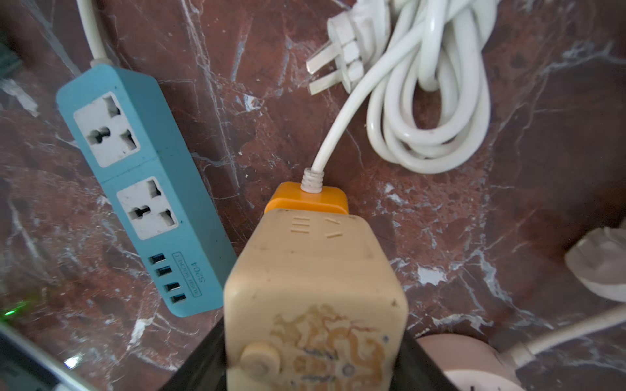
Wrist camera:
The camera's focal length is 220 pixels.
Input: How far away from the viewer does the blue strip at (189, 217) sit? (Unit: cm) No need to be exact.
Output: Estimated at 14 cm.
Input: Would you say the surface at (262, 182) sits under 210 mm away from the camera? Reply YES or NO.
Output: YES
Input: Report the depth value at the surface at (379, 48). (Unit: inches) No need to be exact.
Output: That's 4 in.
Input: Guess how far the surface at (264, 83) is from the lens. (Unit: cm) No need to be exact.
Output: 14 cm, roughly.
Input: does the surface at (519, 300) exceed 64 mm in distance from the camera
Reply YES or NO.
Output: YES
